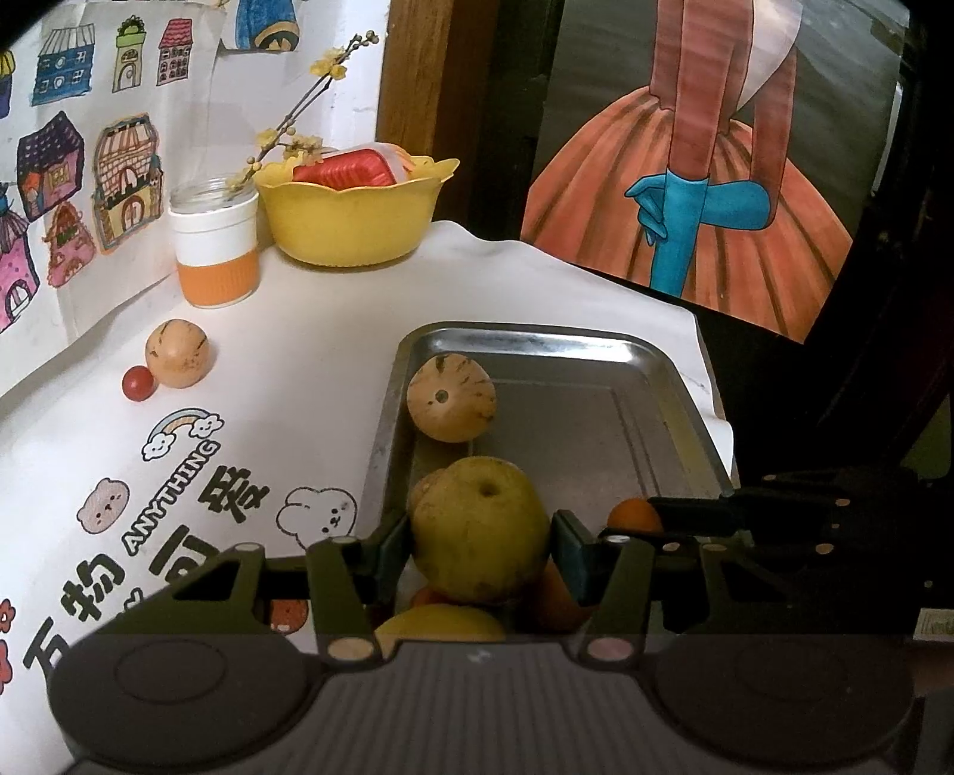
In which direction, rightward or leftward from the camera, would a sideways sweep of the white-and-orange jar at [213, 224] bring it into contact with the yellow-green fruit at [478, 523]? rightward
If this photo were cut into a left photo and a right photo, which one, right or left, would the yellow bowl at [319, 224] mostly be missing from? right
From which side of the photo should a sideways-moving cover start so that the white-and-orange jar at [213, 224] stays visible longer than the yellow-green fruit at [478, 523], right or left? right
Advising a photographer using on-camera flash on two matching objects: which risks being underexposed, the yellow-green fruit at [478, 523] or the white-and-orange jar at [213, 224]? the white-and-orange jar
